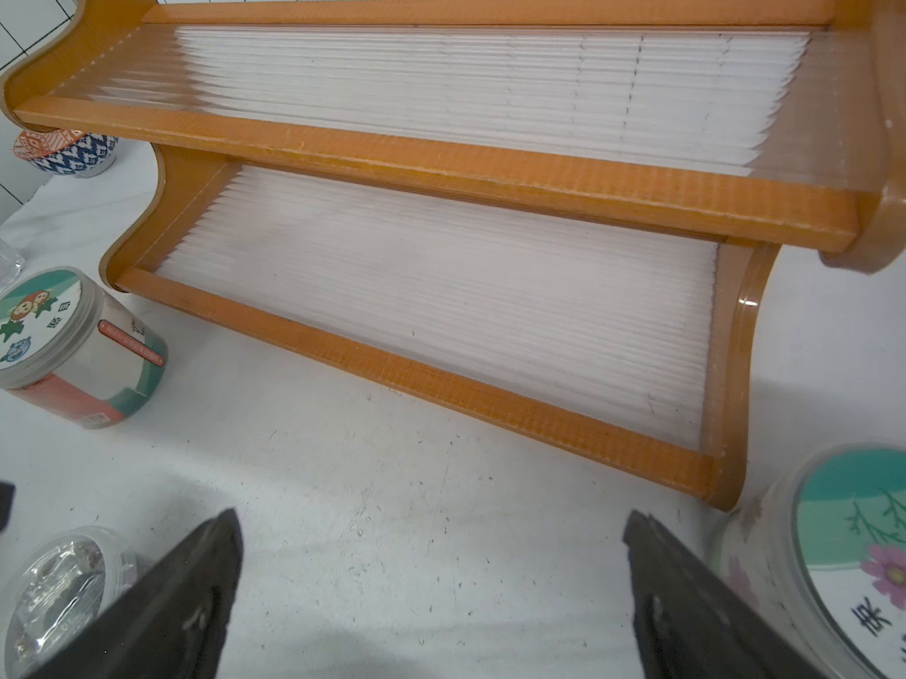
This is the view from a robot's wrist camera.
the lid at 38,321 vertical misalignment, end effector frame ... 0.060 m down
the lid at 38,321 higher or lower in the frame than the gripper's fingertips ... higher
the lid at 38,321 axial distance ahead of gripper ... 0.188 m
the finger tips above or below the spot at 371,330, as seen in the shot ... below
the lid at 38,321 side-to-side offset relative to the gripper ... 0.262 m left
